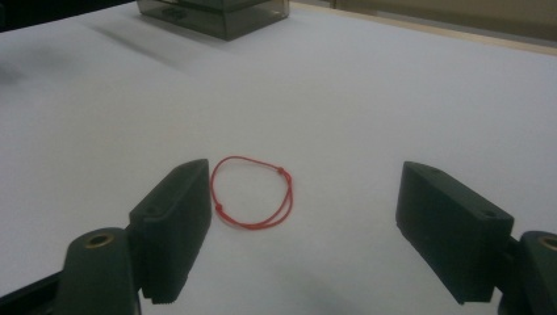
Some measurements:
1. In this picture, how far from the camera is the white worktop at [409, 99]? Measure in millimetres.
267
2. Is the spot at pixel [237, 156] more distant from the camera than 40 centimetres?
nope
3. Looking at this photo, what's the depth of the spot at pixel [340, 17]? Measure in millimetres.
444
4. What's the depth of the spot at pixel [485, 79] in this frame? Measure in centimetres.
29
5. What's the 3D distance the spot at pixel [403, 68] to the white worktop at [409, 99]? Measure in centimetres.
6
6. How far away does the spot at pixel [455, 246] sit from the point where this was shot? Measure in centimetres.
7
